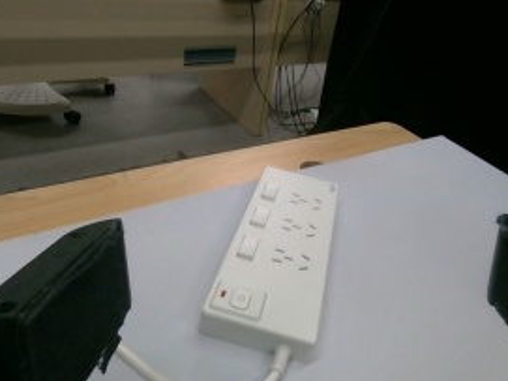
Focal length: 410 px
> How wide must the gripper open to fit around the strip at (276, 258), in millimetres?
Around 85mm, I'd say.
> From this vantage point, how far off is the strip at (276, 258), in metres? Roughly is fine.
It's about 0.35m away.
